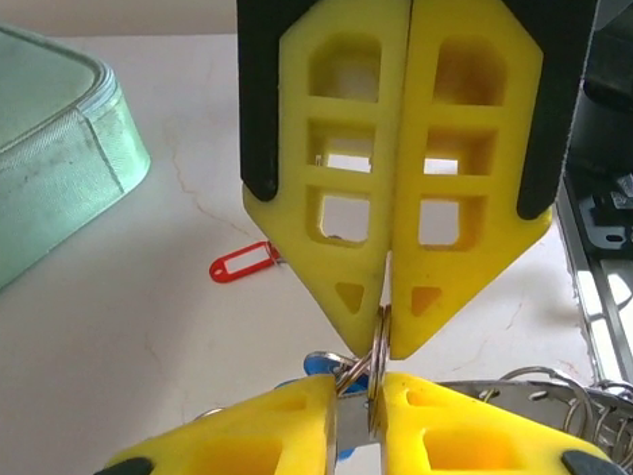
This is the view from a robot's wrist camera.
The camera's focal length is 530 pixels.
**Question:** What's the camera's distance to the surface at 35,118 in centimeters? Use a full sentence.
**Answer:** The estimated depth of the surface at 35,118 from the camera is 36.1 cm.

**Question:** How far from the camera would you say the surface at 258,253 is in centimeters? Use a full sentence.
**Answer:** The distance from the camera to the surface at 258,253 comes out to 37.3 cm.

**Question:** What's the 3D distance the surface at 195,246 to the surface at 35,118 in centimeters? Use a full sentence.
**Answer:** From the surface at 195,246 to the surface at 35,118 it is 13.6 cm.

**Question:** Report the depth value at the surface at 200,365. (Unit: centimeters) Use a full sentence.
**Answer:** Relative to the camera, the surface at 200,365 sits at a depth of 32.1 cm.

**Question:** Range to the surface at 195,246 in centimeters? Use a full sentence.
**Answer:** The surface at 195,246 is at a depth of 38.7 cm.

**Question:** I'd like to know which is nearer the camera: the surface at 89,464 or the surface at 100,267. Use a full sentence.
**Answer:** Comparing the surface at 89,464 and the surface at 100,267, the smaller distance from the camera belongs to the surface at 89,464.

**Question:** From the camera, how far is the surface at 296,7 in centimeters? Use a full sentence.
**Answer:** The surface at 296,7 sits 7.5 cm from the camera.

